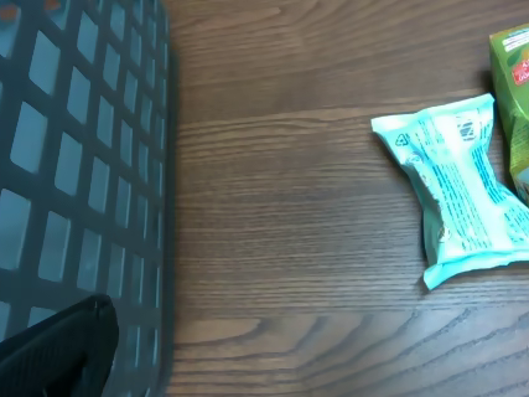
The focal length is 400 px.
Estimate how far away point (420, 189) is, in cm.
27.1
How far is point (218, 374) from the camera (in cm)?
26.5
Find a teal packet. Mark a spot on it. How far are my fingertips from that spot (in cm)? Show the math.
Where the fingertips would meet: pixel (315, 317), depth ≈ 9.5 cm
Teal packet: pixel (485, 233), depth ≈ 23.8 cm
Ahead = object depth − fingertip depth = 23.8 − 9.5 = 14.3 cm
Right of the fingertips ≈ 9.9 cm
Down from the fingertips ≈ 0.1 cm
Straight-line distance = √(ahead² + right² + down²) = √(14.3² + 9.9² + 0.1²) = 17.4 cm
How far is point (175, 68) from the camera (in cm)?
36.5
